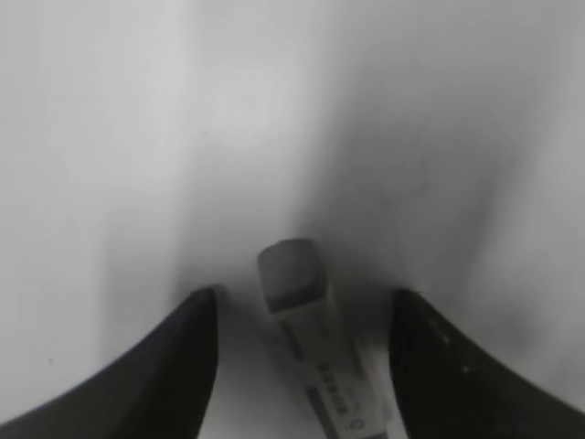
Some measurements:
[request] vertical offset, wrist-cam image, gripper line to the eraser @ (306, 320)
[reply] up: 0.005 meters
